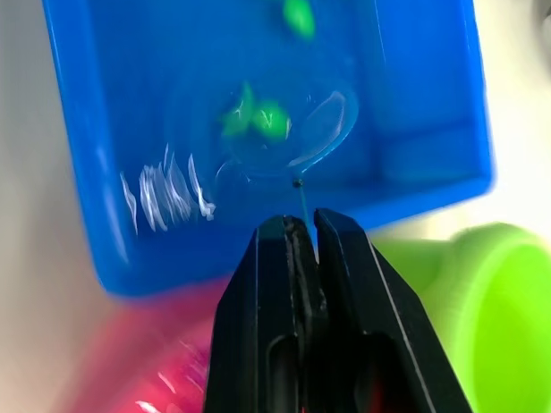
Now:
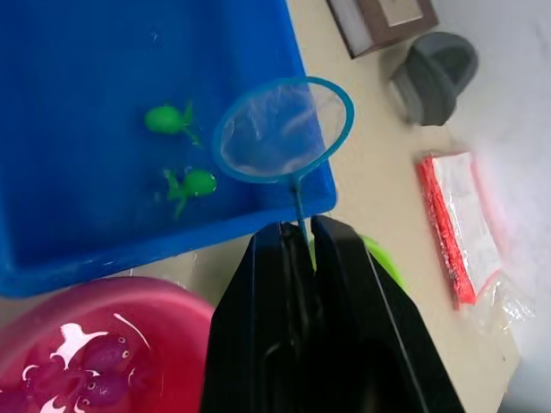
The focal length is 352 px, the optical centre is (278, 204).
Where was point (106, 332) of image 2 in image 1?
hidden
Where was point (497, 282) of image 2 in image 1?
out of view
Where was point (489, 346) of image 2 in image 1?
out of view
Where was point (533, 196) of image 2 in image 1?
out of view
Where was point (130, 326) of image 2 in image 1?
hidden
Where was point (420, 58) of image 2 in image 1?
out of view
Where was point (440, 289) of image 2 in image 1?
out of view
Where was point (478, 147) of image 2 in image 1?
out of view
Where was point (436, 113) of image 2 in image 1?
out of view
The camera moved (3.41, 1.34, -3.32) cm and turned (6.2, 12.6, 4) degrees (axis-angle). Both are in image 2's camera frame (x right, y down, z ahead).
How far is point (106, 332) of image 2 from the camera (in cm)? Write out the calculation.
Match in image 1: hidden, so can't triangulate
Depth by eye ≈ 17.1 cm
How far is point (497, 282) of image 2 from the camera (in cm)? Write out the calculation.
Match in image 1: out of view, so can't triangulate
Depth by eye ≈ 54.1 cm
